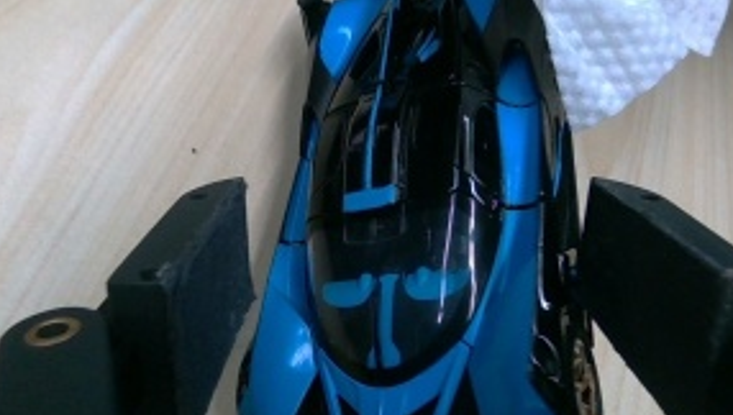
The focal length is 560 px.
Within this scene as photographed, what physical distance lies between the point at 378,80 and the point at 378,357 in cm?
5.6

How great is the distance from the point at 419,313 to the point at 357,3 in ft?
0.29

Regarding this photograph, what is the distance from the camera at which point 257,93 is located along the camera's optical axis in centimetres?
16.8

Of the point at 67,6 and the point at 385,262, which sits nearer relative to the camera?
the point at 385,262

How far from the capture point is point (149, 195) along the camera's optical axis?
0.15 m

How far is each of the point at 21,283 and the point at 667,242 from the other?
5.28 inches

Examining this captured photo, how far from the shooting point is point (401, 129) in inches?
4.04

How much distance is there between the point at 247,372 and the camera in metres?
0.10

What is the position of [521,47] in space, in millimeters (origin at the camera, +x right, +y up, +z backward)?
(29, 30, -102)

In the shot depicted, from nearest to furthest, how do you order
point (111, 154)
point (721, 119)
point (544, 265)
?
point (544, 265) → point (111, 154) → point (721, 119)

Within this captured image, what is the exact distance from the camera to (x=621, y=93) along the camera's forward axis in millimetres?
109

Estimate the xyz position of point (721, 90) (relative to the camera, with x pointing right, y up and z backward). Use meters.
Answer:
(0.142, 0.047, -0.219)

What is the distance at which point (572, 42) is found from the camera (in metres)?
0.11

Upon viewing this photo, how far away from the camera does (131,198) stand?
0.14m

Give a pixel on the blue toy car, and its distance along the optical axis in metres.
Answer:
[426, 244], 0.093 metres

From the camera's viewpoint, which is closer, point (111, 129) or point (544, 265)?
point (544, 265)

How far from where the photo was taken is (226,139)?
0.16m

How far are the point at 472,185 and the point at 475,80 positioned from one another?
0.02 m
